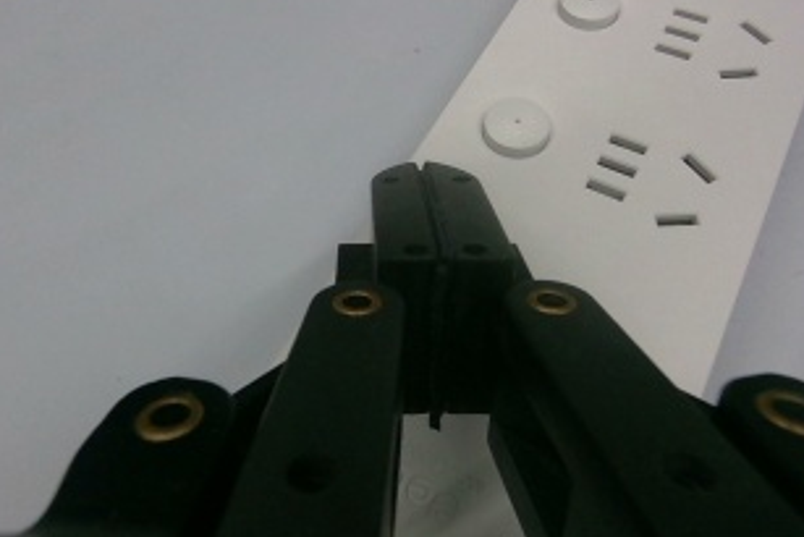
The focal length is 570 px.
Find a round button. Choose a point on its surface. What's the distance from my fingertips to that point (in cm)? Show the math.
Where the fingertips would meet: pixel (407, 219), depth ≈ 10.8 cm
Round button: pixel (587, 1), depth ≈ 13.7 cm
Ahead = object depth − fingertip depth = 13.7 − 10.8 = 2.9 cm
Right of the fingertips ≈ 4.5 cm
Down from the fingertips ≈ -5.4 cm
Straight-line distance = √(ahead² + right² + down²) = √(2.9² + 4.5² + (-5.4)²) = 7.6 cm
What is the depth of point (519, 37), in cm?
13.6
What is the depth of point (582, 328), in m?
0.072
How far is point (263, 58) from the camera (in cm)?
18.6
